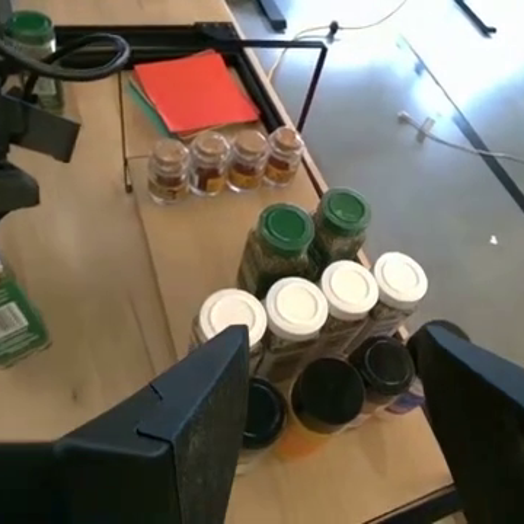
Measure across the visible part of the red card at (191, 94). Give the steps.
Physical size ≈ 13.8 cm
Endpoints: (145, 104), (241, 84)
Size in the image = √((241 - 145)² + (104 - 84)²) = 98 px
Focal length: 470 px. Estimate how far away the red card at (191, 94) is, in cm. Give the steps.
Depth = focal length × physical size / size in the image = 470 × 13.8 / 98 = 66.2 cm
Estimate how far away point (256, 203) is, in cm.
51.2
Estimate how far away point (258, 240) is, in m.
0.370
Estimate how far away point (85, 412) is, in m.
0.398
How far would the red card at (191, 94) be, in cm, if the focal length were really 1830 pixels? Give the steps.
Depth = focal length × physical size / size in the image = 1830 × 13.8 / 98 = 257.7 cm
